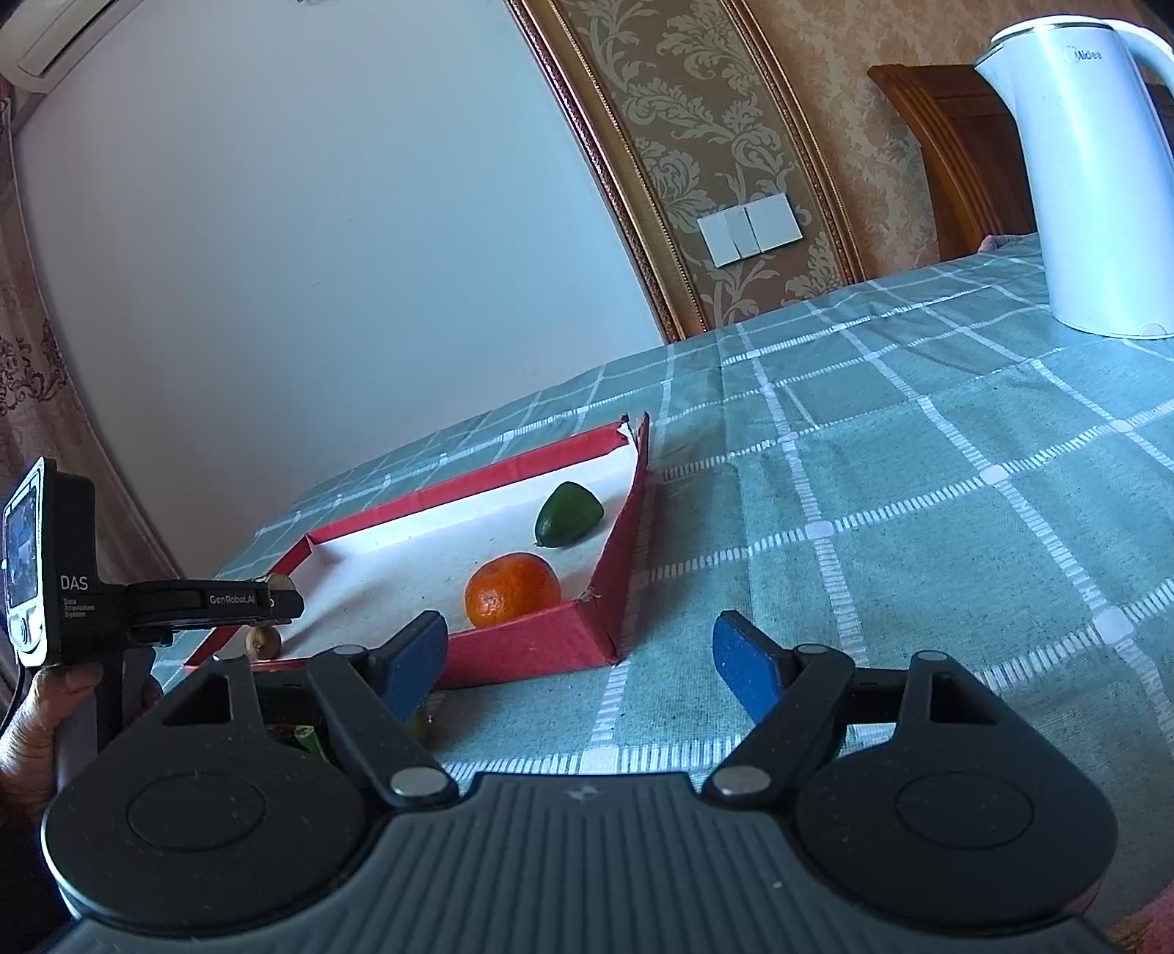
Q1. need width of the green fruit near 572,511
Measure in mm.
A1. It measures about 29mm.

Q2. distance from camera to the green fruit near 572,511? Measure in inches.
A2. About 12.0in.

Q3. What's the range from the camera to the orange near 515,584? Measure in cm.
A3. It's 23.8cm away.

